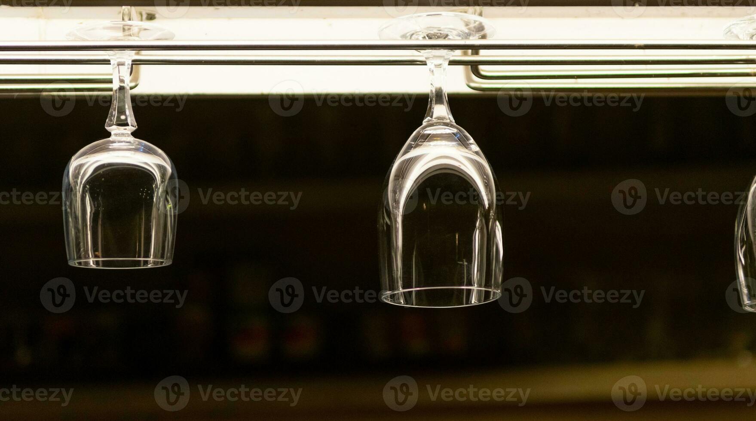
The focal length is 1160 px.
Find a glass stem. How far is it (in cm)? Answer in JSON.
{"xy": [121, 96], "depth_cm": 65.7}
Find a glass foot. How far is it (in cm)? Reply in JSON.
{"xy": [437, 26], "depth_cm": 63.1}
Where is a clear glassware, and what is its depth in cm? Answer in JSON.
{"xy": [439, 193], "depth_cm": 63.4}
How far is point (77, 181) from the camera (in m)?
0.657
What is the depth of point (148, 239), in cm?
66.8
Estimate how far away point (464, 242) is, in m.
0.632
